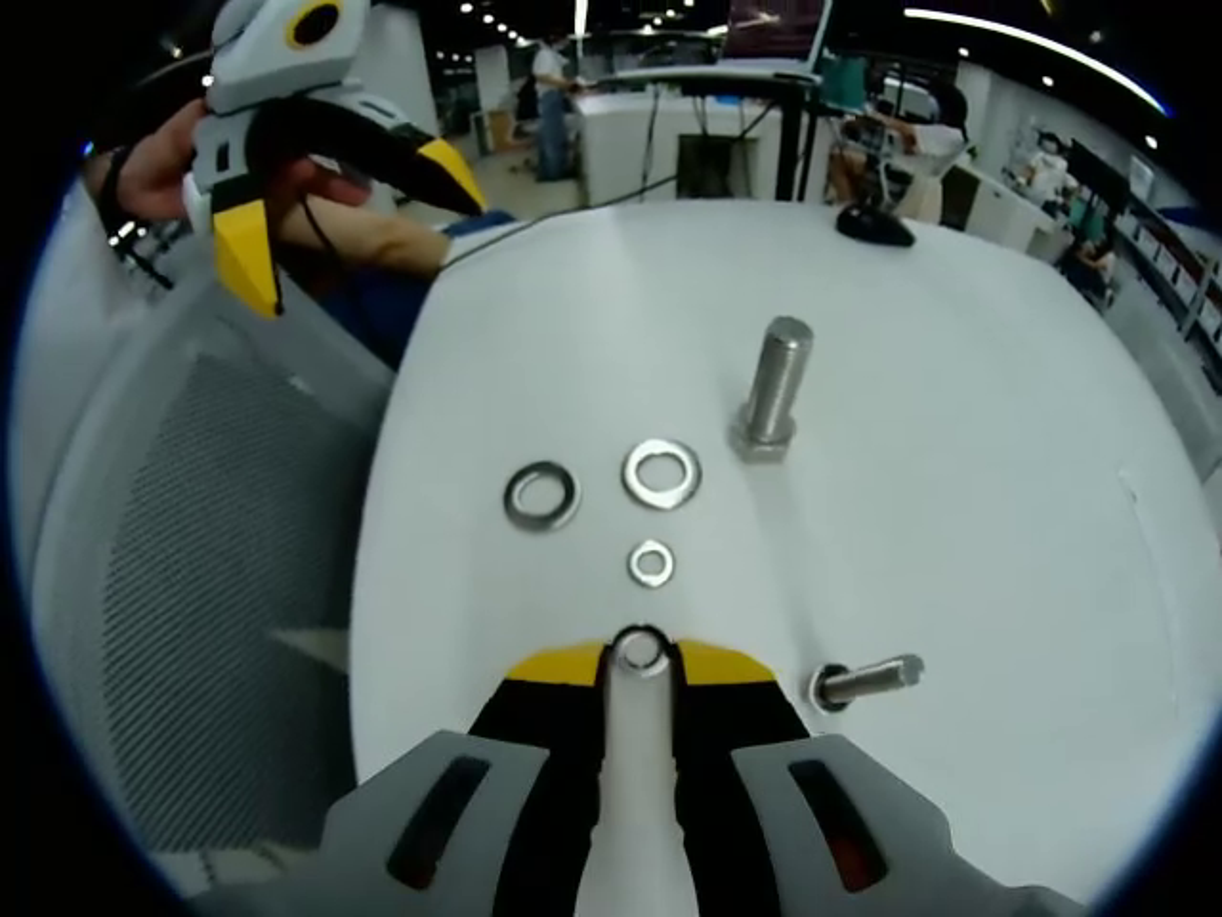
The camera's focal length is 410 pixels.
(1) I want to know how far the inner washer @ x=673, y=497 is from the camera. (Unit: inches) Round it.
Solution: Estimated at 7 in.
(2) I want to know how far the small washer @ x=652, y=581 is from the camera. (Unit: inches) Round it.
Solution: Estimated at 6 in.
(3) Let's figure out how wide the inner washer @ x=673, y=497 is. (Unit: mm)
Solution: I'd put it at 35 mm.
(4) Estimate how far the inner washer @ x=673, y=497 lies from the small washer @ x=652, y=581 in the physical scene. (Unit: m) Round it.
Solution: About 0.04 m, straight-line.
